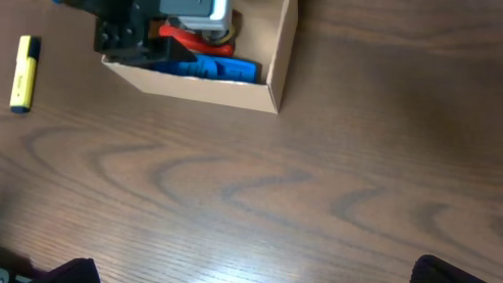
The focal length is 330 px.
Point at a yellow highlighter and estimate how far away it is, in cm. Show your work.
Pixel: (31, 43)
Endpoints: (19, 112), (31, 35)
Span in pixels = √((31 - 19)² + (112 - 35)²) = 78 px
Actual span ≈ 11.5 cm
Distance from the camera = focal length × actual span / span in pixels = 330 × 11.5 / 78 = 48.7 cm
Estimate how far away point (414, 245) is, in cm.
37.2
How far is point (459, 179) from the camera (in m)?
0.376
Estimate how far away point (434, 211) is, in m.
0.375
